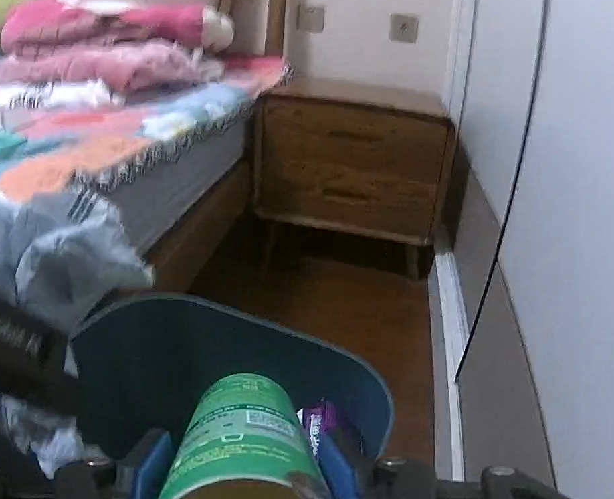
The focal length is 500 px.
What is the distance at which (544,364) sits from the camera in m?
0.460

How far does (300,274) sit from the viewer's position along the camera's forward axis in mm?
1282

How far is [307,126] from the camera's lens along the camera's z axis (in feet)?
3.920

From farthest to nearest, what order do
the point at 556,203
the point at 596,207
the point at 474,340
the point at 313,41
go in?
the point at 313,41 > the point at 474,340 > the point at 556,203 > the point at 596,207

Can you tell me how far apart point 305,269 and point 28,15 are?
106.5cm

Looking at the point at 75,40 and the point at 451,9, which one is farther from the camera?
the point at 451,9

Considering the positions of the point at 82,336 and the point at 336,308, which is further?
the point at 336,308

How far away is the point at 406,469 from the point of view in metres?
0.092

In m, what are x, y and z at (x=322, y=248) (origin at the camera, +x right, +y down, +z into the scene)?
(0.045, -0.003, 1.423)

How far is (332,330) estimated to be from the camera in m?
1.086

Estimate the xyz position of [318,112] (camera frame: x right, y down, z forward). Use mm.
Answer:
(31, -333, 1176)

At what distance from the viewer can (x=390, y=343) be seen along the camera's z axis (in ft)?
3.505

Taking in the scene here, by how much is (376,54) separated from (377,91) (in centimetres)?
20.3

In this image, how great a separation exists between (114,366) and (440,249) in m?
1.076

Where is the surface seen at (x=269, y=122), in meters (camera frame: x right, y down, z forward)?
(-0.086, -0.317, 1.203)

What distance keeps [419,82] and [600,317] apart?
1.242 m

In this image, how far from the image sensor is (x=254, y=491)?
8.2 centimetres

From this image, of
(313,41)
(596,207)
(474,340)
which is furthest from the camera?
(313,41)

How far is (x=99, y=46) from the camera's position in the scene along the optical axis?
0.865m

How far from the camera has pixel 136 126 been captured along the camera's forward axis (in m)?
0.754

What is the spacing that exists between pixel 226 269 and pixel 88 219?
1067 mm

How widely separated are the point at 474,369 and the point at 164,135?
61.2 cm

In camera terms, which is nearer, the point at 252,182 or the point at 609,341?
the point at 609,341
